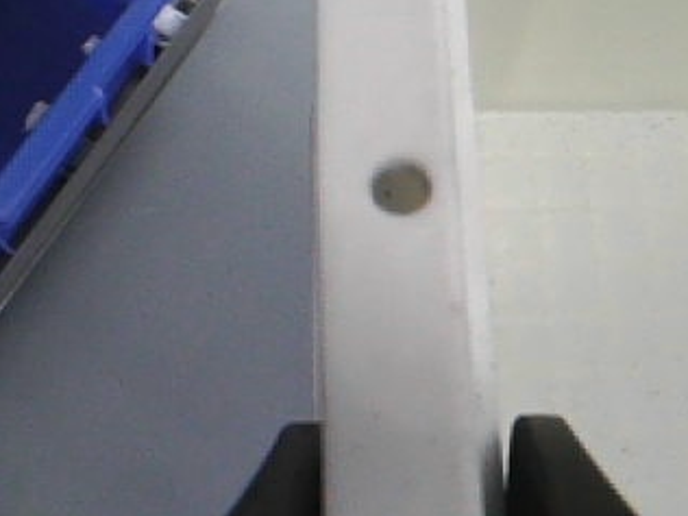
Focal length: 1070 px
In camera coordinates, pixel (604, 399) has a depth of 32.1 cm.
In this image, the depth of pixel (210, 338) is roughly 103.1 cm.
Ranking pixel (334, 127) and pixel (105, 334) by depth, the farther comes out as pixel (105, 334).
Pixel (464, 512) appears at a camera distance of 9.5 cm.
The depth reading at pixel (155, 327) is 103.9 cm.
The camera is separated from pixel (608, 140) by 34.1 cm.
